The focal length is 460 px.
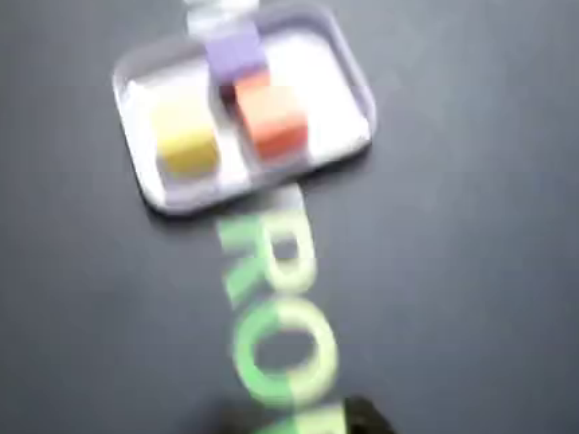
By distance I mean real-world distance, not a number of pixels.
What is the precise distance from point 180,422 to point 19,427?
0.064 meters

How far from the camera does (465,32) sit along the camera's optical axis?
250 mm

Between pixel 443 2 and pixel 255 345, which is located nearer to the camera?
pixel 255 345

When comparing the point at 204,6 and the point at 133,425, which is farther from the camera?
the point at 204,6

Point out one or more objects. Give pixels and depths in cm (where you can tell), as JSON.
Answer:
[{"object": "yellow block", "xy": [186, 140]}, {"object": "orange block", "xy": [272, 117]}, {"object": "purple block", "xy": [233, 54]}, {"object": "tray", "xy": [347, 73], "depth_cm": 23.6}]

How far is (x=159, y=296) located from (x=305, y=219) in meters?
0.074

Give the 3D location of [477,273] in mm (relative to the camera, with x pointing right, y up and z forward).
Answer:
(86, -26, 215)

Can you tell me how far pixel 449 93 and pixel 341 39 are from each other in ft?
0.201

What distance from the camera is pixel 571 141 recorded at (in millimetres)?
236

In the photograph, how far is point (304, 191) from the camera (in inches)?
8.65

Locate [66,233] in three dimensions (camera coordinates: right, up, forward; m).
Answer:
(-0.100, -0.007, 0.209)

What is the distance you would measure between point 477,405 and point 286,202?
0.395 feet

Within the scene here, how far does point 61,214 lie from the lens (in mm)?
211

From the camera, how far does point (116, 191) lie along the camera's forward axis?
0.708 feet

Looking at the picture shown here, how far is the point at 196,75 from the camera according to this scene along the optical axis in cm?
23.1

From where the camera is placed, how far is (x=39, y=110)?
0.737 ft

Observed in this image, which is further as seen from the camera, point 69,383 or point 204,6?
point 204,6

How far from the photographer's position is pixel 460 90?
0.240 m
